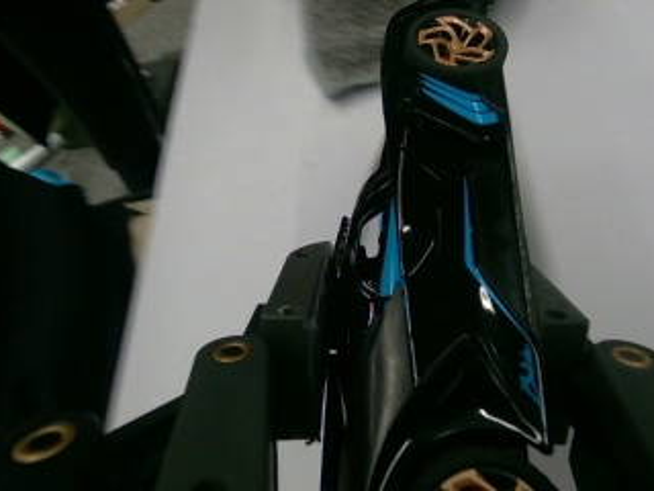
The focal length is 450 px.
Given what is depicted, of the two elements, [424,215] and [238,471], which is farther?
[424,215]

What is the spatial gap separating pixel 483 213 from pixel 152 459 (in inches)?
2.51

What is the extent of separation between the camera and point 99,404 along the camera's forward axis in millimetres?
232

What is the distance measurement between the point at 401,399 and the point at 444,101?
0.057m

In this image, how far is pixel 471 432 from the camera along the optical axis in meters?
0.061

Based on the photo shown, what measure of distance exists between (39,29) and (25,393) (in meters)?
0.278

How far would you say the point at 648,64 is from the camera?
0.550ft

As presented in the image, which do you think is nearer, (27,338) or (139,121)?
(27,338)

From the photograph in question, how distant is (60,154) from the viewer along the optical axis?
1322 mm

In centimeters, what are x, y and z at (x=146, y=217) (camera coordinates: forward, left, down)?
(32.4, 12.7, -2.0)

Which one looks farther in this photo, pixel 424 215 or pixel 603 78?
pixel 603 78

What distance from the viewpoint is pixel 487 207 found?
0.252 ft

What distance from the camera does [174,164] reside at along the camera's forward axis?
202mm

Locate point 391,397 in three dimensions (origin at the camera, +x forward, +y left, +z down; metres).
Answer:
(0.066, -0.010, 0.023)

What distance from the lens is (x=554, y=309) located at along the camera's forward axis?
72 mm

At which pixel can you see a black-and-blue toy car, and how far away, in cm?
(452, 254), 7.4 cm

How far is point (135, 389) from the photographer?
155mm

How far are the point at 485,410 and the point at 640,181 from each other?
0.128m
